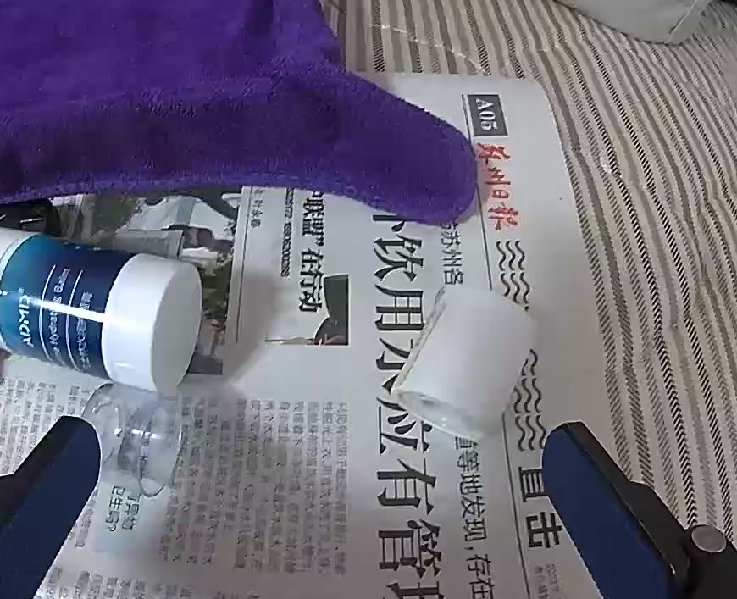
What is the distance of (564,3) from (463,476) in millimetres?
249

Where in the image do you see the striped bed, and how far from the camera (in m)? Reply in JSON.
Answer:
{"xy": [735, 290], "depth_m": 0.172}

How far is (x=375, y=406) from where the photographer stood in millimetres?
142

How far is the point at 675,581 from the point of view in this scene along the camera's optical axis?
6.0 cm

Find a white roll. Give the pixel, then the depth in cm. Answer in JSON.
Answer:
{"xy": [468, 365], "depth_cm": 12.1}

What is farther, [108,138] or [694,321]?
[694,321]

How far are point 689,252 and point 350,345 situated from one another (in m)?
0.138

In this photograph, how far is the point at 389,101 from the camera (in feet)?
0.475

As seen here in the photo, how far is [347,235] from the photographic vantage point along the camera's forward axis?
0.539 feet

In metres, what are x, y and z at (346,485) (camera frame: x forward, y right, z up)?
(0.131, -0.005, -0.049)

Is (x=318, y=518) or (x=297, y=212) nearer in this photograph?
(x=318, y=518)

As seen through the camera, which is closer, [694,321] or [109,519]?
[109,519]

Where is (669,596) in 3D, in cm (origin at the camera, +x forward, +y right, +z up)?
(5.9, 4.6, -4.5)

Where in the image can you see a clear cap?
(144,441)

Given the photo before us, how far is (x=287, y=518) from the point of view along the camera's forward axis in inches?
4.92

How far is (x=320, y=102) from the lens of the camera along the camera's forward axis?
0.473 ft

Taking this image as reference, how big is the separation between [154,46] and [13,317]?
0.142m

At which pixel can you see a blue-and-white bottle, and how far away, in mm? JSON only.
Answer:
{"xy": [73, 312], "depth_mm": 113}

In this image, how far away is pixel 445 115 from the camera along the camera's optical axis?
7.26 inches

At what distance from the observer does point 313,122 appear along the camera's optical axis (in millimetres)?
149

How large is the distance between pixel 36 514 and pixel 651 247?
0.661ft
